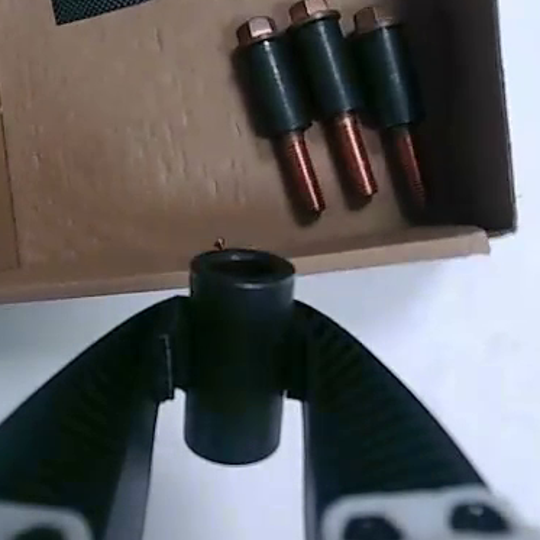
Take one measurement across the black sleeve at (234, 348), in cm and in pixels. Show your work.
Real span ~ 4.4 cm
Edges: (225, 463), (242, 249)
Span in pixels = sqrt((242 - 225)**2 + (463 - 249)**2) = 215 px
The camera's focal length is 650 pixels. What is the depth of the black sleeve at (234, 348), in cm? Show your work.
Distance = focal length * real span / span in pixels = 650 * 4.4 / 215 = 13.3 cm
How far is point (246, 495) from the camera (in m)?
0.25
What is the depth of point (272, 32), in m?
0.24
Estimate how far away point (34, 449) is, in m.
0.09
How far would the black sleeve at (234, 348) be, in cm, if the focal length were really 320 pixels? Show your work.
Distance = focal length * real span / span in pixels = 320 * 4.4 / 215 = 6.5 cm
